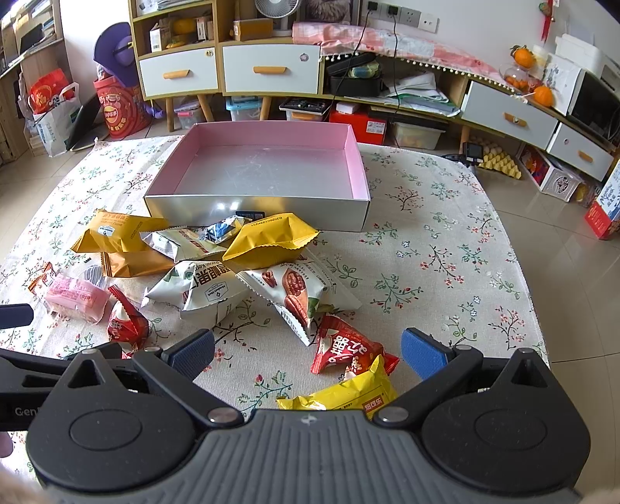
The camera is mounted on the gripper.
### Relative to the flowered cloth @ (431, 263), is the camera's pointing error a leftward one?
yes

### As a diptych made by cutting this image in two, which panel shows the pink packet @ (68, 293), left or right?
left

